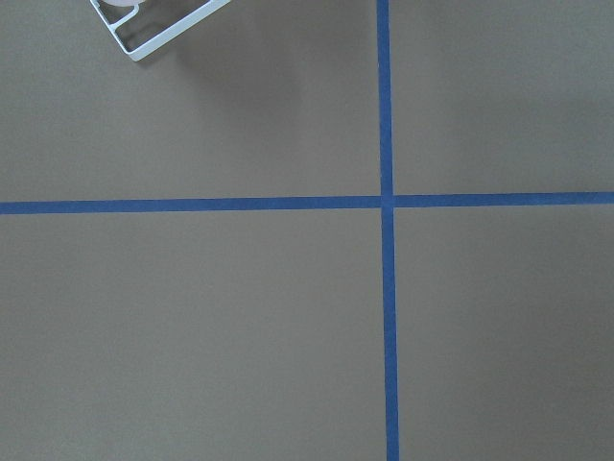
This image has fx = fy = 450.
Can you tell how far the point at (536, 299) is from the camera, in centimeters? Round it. It's 35cm away.
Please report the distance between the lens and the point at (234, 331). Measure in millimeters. It's about 360mm away.
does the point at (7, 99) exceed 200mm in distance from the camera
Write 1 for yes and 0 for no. 1
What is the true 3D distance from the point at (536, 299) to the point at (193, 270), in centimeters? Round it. Estimated: 28cm.
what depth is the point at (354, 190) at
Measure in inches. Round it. Depth: 14in.
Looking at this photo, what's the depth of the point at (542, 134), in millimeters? Approximately 359mm.
